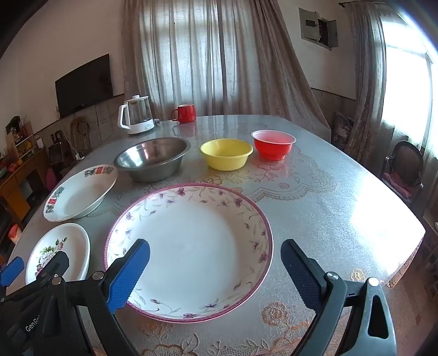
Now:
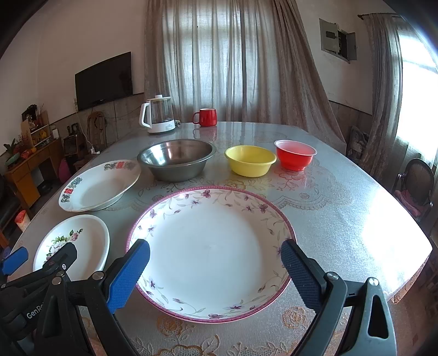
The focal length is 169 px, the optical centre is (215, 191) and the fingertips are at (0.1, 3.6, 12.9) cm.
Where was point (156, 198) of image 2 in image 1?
[134, 200]
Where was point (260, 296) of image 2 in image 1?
[235, 294]
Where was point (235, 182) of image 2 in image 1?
[211, 177]
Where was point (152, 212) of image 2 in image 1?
[128, 215]
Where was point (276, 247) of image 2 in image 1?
[253, 241]
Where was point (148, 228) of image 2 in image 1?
[125, 231]
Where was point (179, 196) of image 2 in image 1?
[154, 196]
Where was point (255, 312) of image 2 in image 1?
[230, 310]
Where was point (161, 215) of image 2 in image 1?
[137, 217]
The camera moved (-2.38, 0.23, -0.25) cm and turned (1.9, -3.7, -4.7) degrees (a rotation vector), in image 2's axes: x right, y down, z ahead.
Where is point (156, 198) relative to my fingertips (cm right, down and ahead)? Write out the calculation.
Match in image 1: (134, 200)
Lens distortion: too large to triangulate
Estimated depth ~ 29.5 cm
Right of the camera ~ -10.6 cm
Down from the camera ~ 1.4 cm
From the fingertips = (right, down, depth) - fingertips = (-10.6, 1.4, 29.5) - (0.1, 3.6, 12.9) = (-10.7, -2.2, 16.6) cm
Between the fingers? no
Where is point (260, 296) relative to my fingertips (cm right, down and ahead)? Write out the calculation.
Match in image 1: (235, 294)
Lens distortion: too large to triangulate
Estimated depth ~ 13.5 cm
Right of the camera ~ 4.3 cm
Down from the camera ~ 10.1 cm
From the fingertips = (right, down, depth) - fingertips = (4.3, 10.1, 13.5) - (0.1, 3.6, 12.9) = (4.2, 6.5, 0.6) cm
Between the fingers? no
